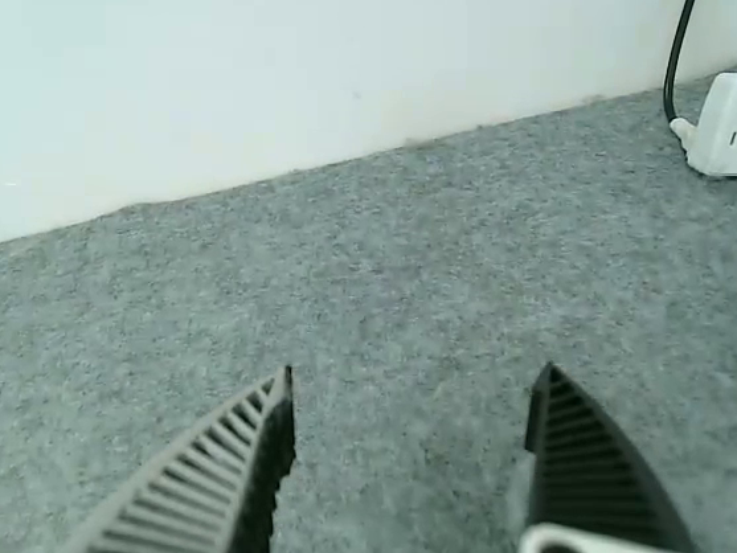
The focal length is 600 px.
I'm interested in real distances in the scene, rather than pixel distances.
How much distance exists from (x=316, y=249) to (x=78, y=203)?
168 mm

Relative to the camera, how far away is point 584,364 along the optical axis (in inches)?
10.33

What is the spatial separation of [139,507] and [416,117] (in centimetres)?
34.0

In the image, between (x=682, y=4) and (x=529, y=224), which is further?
(x=682, y=4)

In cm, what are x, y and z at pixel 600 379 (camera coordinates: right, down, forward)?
(9.8, 4.4, 25.6)

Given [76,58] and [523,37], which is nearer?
[76,58]

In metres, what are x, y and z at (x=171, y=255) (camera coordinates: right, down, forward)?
(-0.118, -0.012, 0.355)

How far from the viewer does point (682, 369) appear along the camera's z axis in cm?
25.4

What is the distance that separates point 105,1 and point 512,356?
0.27 m

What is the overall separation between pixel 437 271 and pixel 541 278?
2.06 inches

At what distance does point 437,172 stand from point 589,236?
0.337 feet

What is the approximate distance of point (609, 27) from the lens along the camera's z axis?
0.37 meters

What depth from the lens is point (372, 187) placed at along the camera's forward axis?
14.71 inches

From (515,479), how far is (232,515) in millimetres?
171

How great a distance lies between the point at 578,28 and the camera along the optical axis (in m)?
0.37

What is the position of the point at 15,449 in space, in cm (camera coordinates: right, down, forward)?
(-16.4, 8.0, 27.5)

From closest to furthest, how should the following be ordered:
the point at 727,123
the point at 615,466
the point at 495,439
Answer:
the point at 615,466 → the point at 495,439 → the point at 727,123

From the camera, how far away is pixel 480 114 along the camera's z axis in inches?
15.61

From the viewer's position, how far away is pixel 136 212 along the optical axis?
0.39 metres

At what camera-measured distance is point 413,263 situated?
0.32m

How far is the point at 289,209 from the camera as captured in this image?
370 millimetres

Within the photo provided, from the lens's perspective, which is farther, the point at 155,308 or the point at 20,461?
the point at 155,308

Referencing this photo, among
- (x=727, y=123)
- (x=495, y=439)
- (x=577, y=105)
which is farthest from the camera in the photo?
(x=577, y=105)
